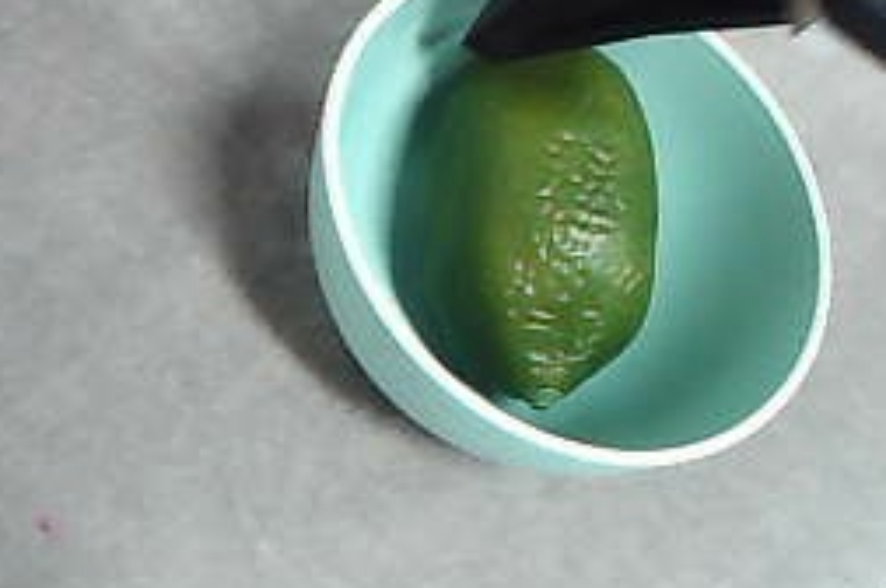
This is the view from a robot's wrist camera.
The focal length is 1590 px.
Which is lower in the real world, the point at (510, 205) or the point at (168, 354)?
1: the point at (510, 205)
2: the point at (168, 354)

2: the point at (168, 354)

